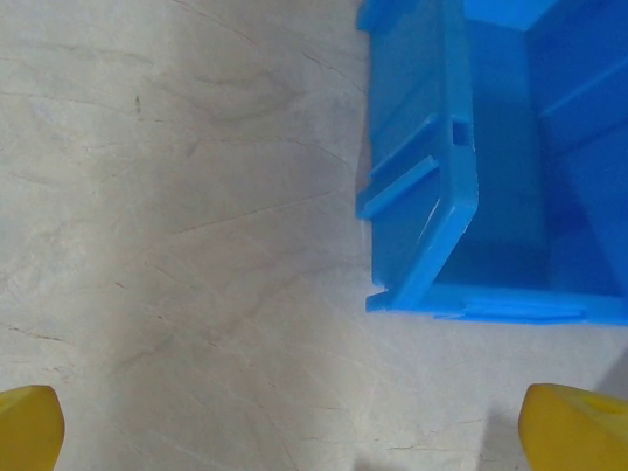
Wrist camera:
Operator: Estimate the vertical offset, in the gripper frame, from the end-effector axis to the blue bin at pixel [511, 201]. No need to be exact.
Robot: The gripper should go 4 centimeters down.
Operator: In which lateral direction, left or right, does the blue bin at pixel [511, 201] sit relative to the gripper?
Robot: The blue bin? right.
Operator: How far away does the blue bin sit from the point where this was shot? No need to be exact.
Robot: Its depth is about 31 centimeters.
